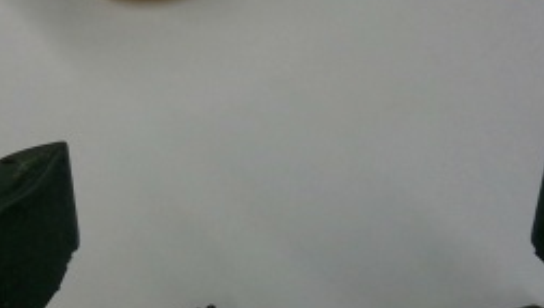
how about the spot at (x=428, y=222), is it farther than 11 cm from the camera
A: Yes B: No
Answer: A
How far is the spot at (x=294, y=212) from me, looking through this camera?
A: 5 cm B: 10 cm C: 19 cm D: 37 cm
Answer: C
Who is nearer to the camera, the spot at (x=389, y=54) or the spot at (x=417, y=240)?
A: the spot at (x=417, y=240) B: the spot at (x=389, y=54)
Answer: A
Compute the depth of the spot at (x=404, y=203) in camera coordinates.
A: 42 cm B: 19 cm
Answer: B
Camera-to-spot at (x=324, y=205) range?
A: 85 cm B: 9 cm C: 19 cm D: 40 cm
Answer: C
